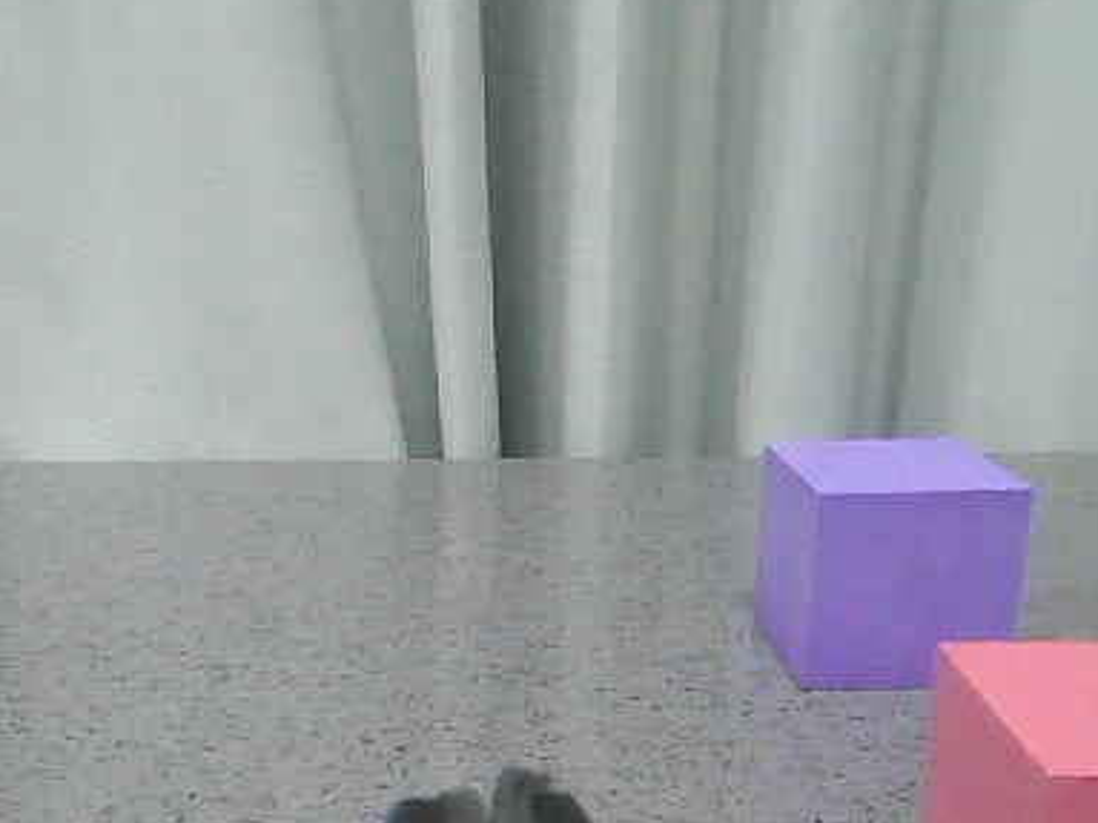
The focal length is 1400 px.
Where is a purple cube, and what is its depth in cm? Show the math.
Position in the image: (890, 537)
Edge pixels: (758, 563), (1024, 563)
Apparent size = 1024 - 758 = 266 px
Actual size: about 8.1 cm
Depth = focal length * actual size / apparent size = 1400 * 8.1 / 266 = 42.6 cm
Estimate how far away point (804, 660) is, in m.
0.407
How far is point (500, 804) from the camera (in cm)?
11.3
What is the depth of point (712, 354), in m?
0.683
